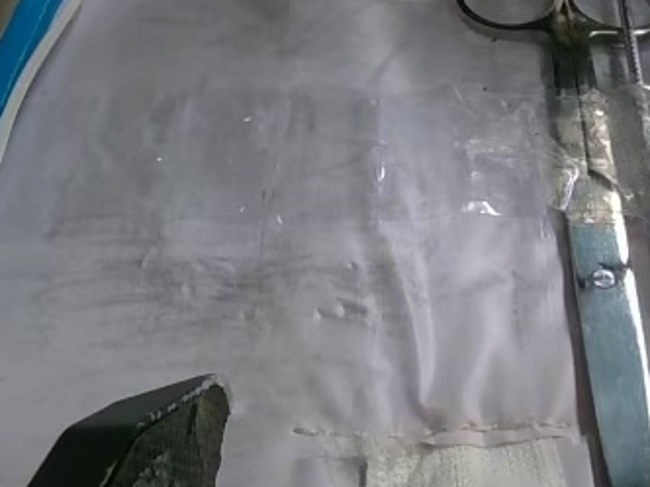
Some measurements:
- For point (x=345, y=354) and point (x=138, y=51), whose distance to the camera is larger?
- Point (x=138, y=51).
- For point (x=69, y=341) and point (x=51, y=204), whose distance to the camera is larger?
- Point (x=51, y=204).
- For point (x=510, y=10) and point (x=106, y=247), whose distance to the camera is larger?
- Point (x=510, y=10).
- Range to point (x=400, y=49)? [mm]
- 160 mm.
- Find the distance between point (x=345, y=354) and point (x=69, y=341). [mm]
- 42 mm.
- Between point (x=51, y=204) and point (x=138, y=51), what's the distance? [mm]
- 46 mm.
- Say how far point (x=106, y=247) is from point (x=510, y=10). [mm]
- 94 mm.
